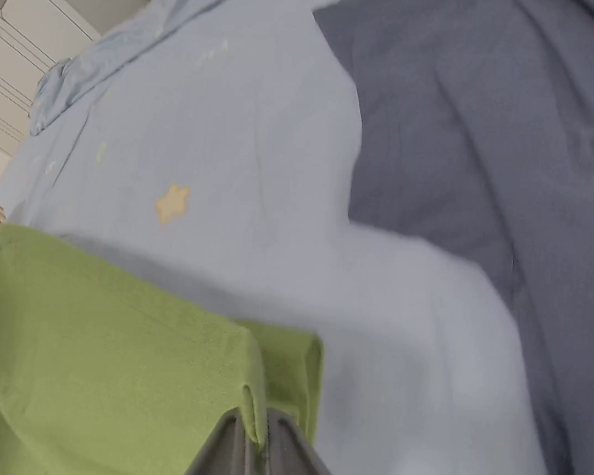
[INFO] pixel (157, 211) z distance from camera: 21.4 cm
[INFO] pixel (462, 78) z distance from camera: 15.2 cm
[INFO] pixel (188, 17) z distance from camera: 45.4 cm
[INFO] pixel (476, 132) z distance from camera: 13.1 cm
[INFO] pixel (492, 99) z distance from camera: 13.7 cm
